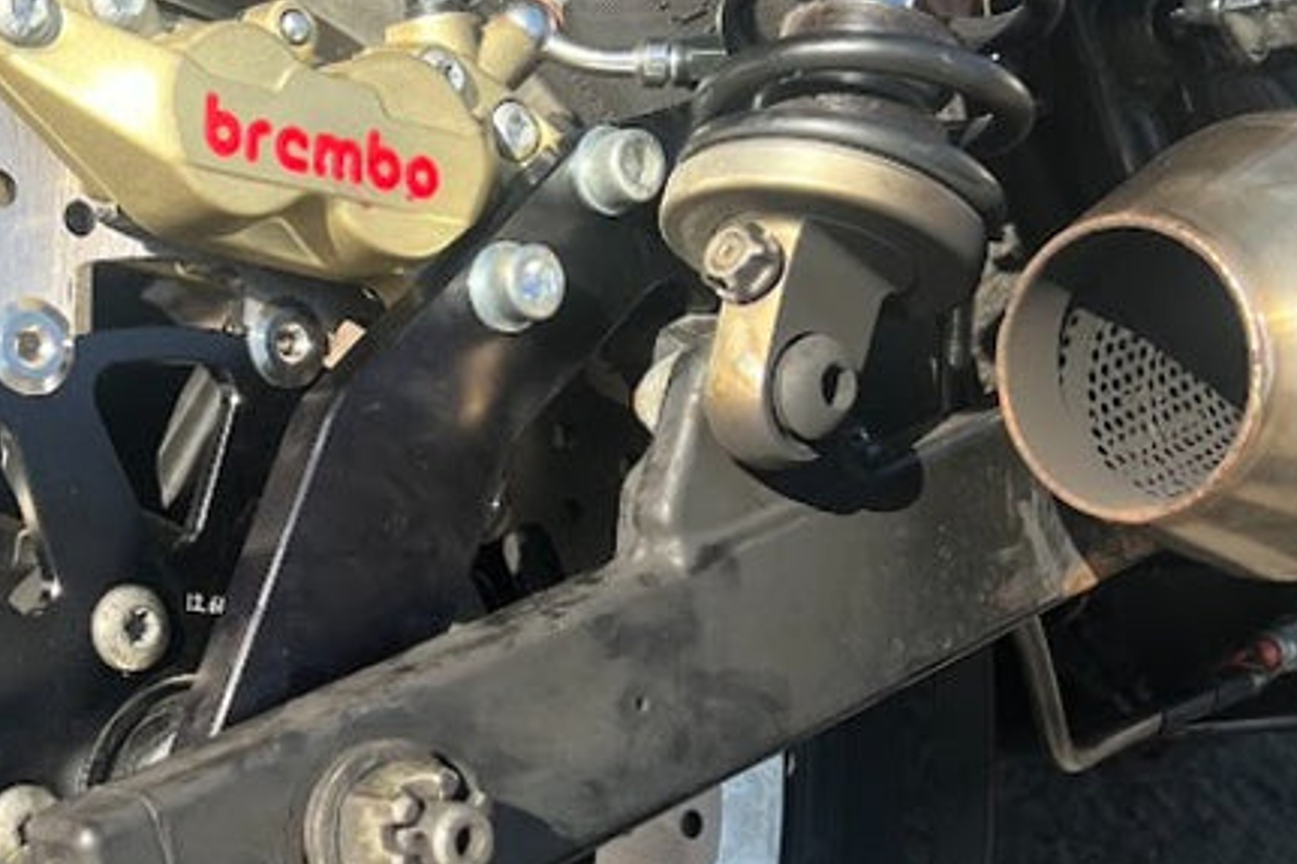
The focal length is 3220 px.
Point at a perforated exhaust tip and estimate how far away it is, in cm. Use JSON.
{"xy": [1126, 374], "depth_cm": 68.4}
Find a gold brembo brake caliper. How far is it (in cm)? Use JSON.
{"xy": [242, 112], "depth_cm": 65.1}
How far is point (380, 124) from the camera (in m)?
0.672
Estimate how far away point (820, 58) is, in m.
0.654
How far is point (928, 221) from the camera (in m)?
0.651
